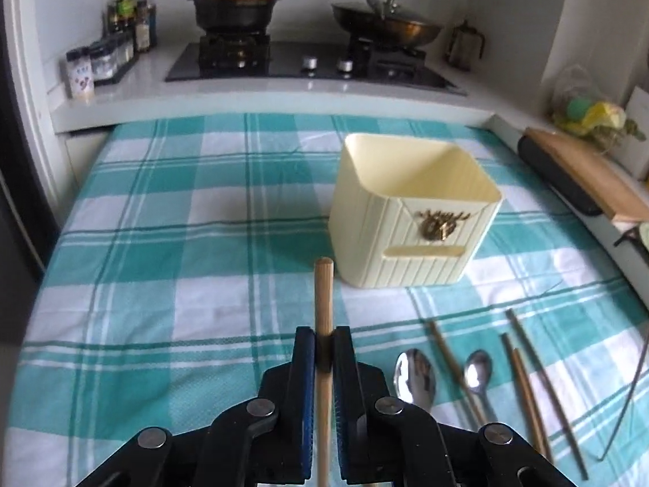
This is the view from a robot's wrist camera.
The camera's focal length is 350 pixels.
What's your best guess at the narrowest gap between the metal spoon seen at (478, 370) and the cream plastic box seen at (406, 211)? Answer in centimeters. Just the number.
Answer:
10.1
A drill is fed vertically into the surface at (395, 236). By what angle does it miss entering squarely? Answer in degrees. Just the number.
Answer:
88
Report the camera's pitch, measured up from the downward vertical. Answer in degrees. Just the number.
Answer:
47
